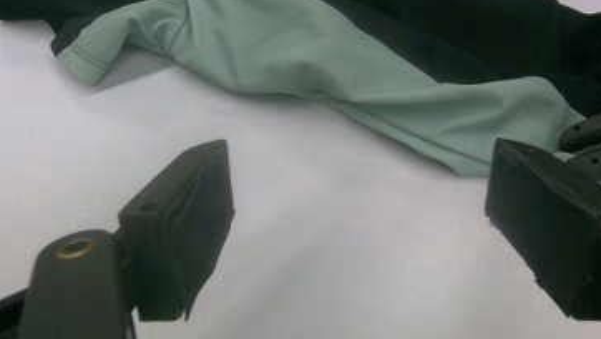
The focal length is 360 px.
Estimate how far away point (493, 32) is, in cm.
22.2
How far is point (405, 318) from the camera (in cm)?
14.7
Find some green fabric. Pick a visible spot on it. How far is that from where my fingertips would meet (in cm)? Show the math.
Where the fingertips would meet: pixel (354, 163), depth ≈ 11.4 cm
Green fabric: pixel (304, 47), depth ≈ 19.2 cm
Ahead = object depth − fingertip depth = 19.2 − 11.4 = 7.8 cm
Right of the fingertips ≈ -2.0 cm
Down from the fingertips ≈ -5.7 cm
Straight-line distance = √(ahead² + right² + down²) = √(7.8² + (-2.0)² + (-5.7)²) = 9.9 cm
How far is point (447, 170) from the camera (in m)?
0.196
